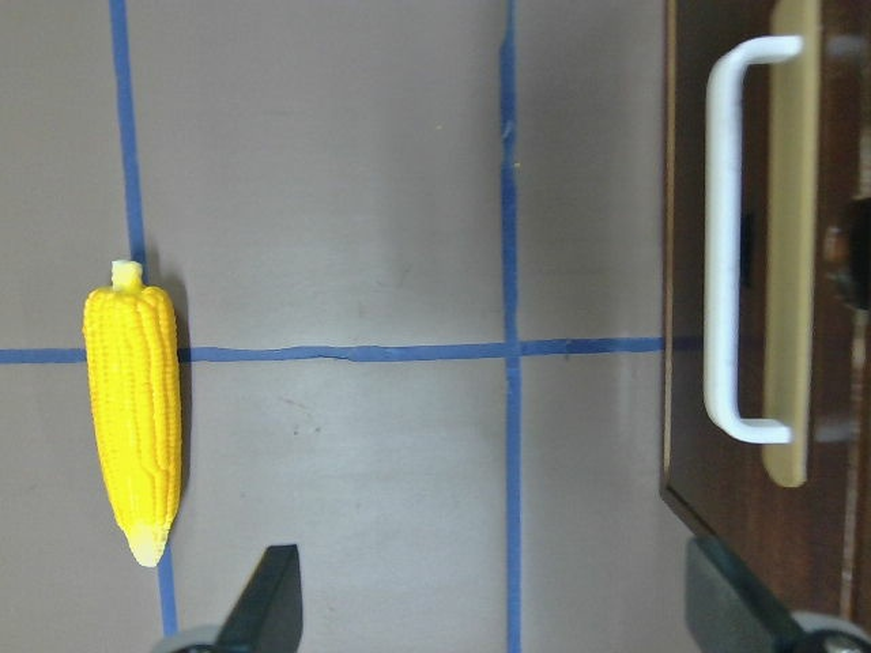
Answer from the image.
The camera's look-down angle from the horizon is 82 deg.
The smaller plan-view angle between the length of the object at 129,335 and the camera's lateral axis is 90 deg.
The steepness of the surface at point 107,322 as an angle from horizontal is 16 deg.
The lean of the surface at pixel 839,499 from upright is 3 deg.
